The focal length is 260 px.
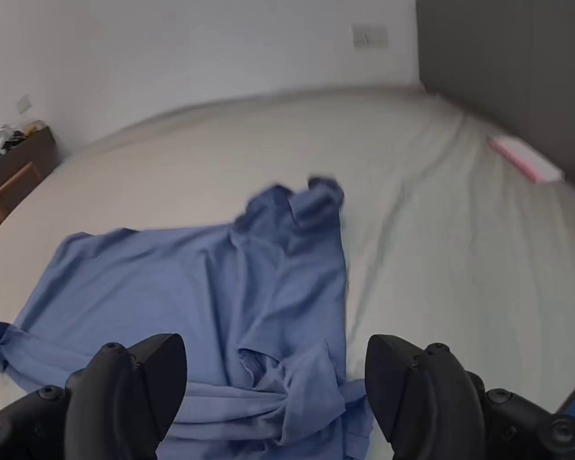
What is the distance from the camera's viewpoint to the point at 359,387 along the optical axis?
193 millimetres

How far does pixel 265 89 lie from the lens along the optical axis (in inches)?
44.24

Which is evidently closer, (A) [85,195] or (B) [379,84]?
(A) [85,195]

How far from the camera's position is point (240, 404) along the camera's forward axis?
19.3 centimetres

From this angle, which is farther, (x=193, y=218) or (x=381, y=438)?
(x=193, y=218)

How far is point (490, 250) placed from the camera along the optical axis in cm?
28.1

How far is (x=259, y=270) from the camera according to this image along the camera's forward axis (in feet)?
1.01

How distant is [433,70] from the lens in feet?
2.86

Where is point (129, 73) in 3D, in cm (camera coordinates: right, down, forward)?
(-81.5, -81.9, 100.0)

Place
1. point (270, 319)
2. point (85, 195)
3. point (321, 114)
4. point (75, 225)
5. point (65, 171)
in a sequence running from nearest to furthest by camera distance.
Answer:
point (270, 319)
point (75, 225)
point (85, 195)
point (321, 114)
point (65, 171)

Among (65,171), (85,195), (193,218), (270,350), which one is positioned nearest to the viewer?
(270,350)

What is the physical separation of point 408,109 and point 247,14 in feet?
2.71

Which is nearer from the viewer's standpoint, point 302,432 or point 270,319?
point 302,432

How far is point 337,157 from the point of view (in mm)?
523

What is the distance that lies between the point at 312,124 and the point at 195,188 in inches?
15.76

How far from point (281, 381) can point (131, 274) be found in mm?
277

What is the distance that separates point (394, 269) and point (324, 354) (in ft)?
0.46

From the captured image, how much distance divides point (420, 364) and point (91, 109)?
1.74 meters

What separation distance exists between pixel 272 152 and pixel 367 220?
0.32 meters

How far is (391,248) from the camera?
316 millimetres

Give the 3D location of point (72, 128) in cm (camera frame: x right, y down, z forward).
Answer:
(-135.0, -64.4, 114.1)

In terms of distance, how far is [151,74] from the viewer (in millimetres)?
1024

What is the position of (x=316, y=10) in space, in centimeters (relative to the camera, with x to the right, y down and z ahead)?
(14.3, -99.3, 87.2)
